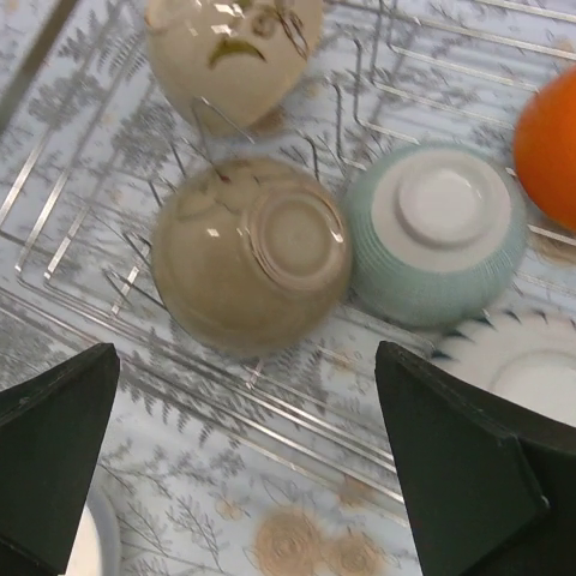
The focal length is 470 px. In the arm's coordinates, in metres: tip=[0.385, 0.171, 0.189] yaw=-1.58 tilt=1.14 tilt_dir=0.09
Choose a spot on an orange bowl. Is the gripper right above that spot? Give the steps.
Orange bowl: at (574, 137)
Going straight down, the gripper lands at: (303, 386)
Gap right in the image: about 0.154 m
Gap up in the image: about 0.123 m
Image right, in the arm's axes = (cos(yaw), sin(yaw)) = (cos(-1.58), sin(-1.58)) = (-0.009, -1.000)
Image up, in the arm's axes = (-sin(yaw), cos(yaw)) = (1.000, -0.009)
Move = gap right * image right + gap up * image up = 0.154 * (-0.009, -1.000) + 0.123 * (1.000, -0.009) = (0.122, -0.155) m
New position = tip + move = (0.385, 0.171) + (0.122, -0.155) = (0.507, 0.016) m
Length of the move = sqrt(0.122^2 + (-0.155)^2) = 0.197 m
Lined up (within 0.02 m)? 0.197 >= 0.02, so no
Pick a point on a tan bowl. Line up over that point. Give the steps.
Tan bowl: at (251, 246)
Going straight down, the gripper lands at: (303, 386)
Gap right in the image: about -0.008 m
Gap up in the image: about 0.053 m
Image right, in the arm's axes = (cos(yaw), sin(yaw)) = (cos(-1.58), sin(-1.58)) = (-0.009, -1.000)
Image up, in the arm's axes = (-sin(yaw), cos(yaw)) = (1.000, -0.009)
Move = gap right * image right + gap up * image up = -0.008 * (-0.009, -1.000) + 0.053 * (1.000, -0.009) = (0.053, 0.008) m
New position = tip + move = (0.385, 0.171) + (0.053, 0.008) = (0.438, 0.179) m
Length of the move = sqrt(0.053^2 + 0.008^2) = 0.054 m
Lined up to begin with (within 0.02 m)? 0.054 >= 0.02, so no
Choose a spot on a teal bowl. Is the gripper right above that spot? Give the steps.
Teal bowl: at (435, 213)
Going straight down, the gripper lands at: (303, 386)
Gap right in the image: about 0.077 m
Gap up in the image: about 0.081 m
Image right, in the arm's axes = (cos(yaw), sin(yaw)) = (cos(-1.58), sin(-1.58)) = (-0.009, -1.000)
Image up, in the arm's axes = (-sin(yaw), cos(yaw)) = (1.000, -0.009)
Move = gap right * image right + gap up * image up = 0.077 * (-0.009, -1.000) + 0.081 * (1.000, -0.009) = (0.080, -0.078) m
New position = tip + move = (0.385, 0.171) + (0.080, -0.078) = (0.465, 0.093) m
Length of the move = sqrt(0.080^2 + (-0.078)^2) = 0.112 m
Lined up (within 0.02 m)? 0.112 >= 0.02, so no
